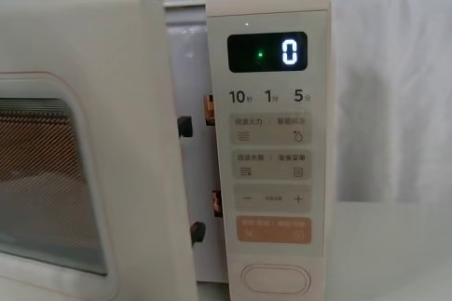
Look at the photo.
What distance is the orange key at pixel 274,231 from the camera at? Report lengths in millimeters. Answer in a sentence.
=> The orange key at pixel 274,231 lies at roughly 290 millimeters from the camera.
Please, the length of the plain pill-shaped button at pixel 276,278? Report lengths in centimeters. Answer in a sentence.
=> Based on the photo, the length of the plain pill-shaped button at pixel 276,278 is estimated at 5.8 centimeters.
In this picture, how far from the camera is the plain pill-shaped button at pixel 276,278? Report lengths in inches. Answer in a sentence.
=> From the viewpoint of this photo, the plain pill-shaped button at pixel 276,278 is 12.1 inches away.
